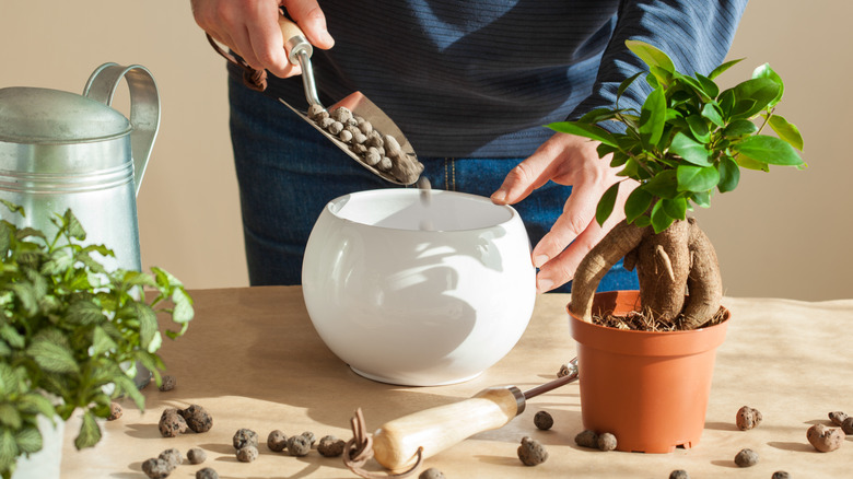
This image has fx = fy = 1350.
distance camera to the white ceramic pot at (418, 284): 43.9 in
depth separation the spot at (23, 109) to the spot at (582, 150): 8.0 in
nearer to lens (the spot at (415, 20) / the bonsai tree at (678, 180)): the bonsai tree at (678, 180)
